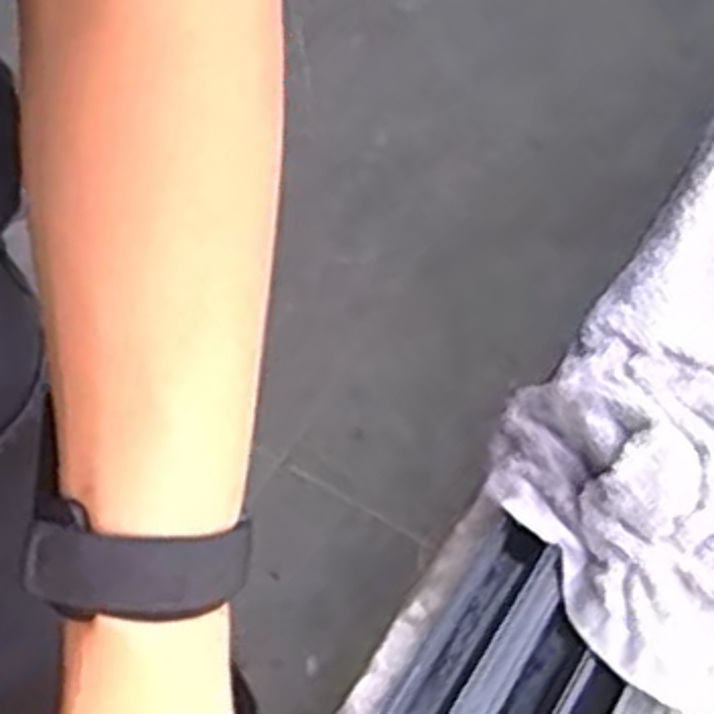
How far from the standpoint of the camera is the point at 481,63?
1.673 m

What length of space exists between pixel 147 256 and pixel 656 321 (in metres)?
0.279

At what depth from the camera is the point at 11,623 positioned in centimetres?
52.5

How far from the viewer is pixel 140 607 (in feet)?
1.147

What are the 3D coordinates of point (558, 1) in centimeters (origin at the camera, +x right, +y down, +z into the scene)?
(28.5, -50.4, 170.7)

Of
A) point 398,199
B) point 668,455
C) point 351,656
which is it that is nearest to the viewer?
point 668,455

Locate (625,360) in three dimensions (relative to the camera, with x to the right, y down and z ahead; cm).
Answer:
(11.7, 0.1, 52.3)

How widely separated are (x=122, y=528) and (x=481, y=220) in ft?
4.233

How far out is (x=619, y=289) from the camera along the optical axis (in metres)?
0.545

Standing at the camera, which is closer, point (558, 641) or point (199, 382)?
point (199, 382)

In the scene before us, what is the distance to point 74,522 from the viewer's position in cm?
35.2

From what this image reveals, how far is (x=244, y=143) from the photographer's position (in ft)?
1.075

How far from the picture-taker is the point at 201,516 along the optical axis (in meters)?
0.354

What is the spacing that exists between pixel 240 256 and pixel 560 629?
247 mm

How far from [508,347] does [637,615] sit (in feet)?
3.303

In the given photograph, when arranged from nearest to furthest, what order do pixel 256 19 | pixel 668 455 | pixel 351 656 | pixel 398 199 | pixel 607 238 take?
pixel 256 19
pixel 668 455
pixel 351 656
pixel 607 238
pixel 398 199

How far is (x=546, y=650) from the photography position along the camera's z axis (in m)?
0.504

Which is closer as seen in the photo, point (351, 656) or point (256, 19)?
point (256, 19)

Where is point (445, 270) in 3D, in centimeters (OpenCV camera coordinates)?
(11.6, -11.3, 158.5)

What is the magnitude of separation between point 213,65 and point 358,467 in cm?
113.7

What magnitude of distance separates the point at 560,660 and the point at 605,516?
67mm

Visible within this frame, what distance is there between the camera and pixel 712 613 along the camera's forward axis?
0.506m

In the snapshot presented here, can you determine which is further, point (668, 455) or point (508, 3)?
point (508, 3)
